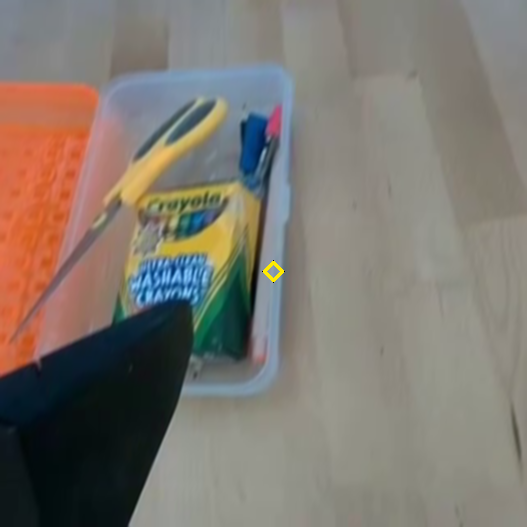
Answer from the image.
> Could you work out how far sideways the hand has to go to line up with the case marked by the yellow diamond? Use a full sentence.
The lateral offset of the case marked by the yellow diamond from the gripper fingertips is 49 millimetres left.
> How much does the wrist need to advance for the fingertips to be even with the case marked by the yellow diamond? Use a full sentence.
Projected onto the approach axis, the distance from the fingertips to the case marked by the yellow diamond comes to 184 millimetres.
